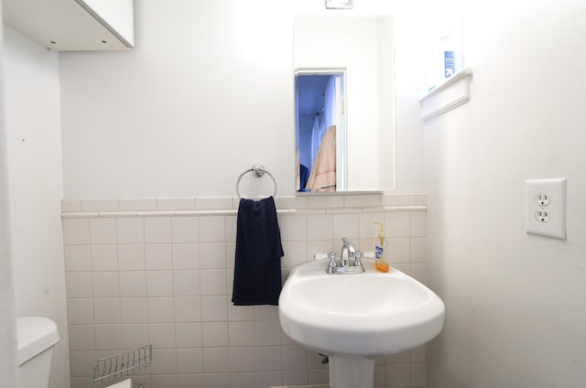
Checking: how far is the wall mirror from my camera right now in inches? -> 48.3 inches, roughly.
Does the hanging towel seen at [257, 253] surpass 2.7 inches in width? (Y/N) -> Y
Can u tell how long the wall mirror is
[inches] -> I make the wall mirror about 25.7 inches.
Planning a pinch grasp: is the chrome towel ring narrower than the 3 inches finger gap? (Y/N) -> N
